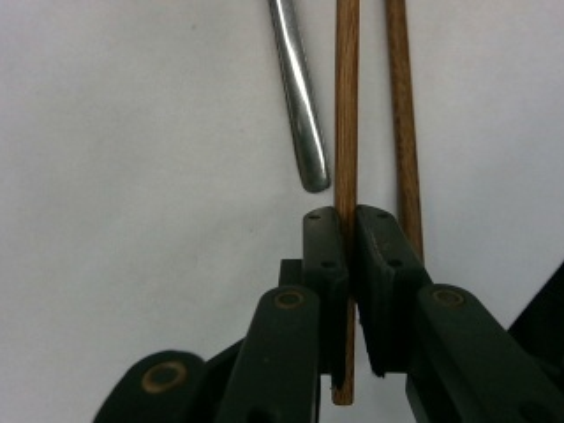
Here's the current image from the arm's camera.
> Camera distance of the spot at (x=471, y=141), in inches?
I'd say 4.7 inches.
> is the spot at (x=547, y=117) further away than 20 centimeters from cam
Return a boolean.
false
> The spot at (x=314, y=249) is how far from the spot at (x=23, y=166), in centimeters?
Close to 9.9 centimeters.
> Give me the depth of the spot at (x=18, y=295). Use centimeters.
Estimated at 12.6 centimeters.
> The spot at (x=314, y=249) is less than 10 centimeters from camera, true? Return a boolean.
true
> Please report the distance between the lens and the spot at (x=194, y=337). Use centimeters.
Around 12.6 centimeters.
